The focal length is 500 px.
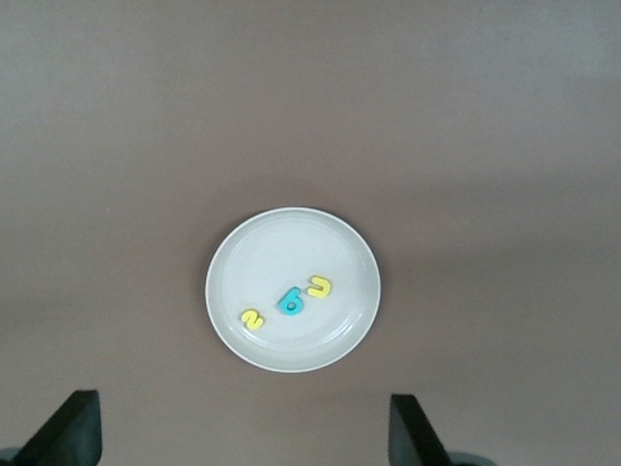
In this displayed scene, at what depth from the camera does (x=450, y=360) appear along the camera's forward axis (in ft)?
2.06

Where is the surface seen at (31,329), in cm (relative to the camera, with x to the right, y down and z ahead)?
(-33.0, 11.5, 56.6)

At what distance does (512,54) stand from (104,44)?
434 millimetres

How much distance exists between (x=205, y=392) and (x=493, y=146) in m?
0.45

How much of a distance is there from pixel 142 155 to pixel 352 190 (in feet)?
0.77

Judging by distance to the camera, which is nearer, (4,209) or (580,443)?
(4,209)

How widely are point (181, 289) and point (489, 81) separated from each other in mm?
417

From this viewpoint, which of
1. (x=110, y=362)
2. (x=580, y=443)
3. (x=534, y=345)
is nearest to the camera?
(x=110, y=362)

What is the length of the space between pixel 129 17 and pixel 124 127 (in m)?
0.11

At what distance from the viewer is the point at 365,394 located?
629 mm

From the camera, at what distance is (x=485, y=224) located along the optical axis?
588 mm

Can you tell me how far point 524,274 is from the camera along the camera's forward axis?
60.9 centimetres

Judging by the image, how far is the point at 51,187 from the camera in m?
0.53

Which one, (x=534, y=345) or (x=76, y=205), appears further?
(x=534, y=345)

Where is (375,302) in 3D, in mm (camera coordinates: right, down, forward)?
(74, 80, 573)

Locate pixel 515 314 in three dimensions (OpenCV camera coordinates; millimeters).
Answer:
(250, 99, 621)

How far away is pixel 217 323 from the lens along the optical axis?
561mm

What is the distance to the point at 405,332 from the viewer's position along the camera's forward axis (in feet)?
2.01

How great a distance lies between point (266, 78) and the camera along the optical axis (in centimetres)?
52.3

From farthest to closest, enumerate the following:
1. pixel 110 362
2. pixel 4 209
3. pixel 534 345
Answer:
pixel 534 345 → pixel 110 362 → pixel 4 209

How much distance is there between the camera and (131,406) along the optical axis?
0.60 meters

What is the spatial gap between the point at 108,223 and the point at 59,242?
61mm

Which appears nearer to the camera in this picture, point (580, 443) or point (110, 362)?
point (110, 362)
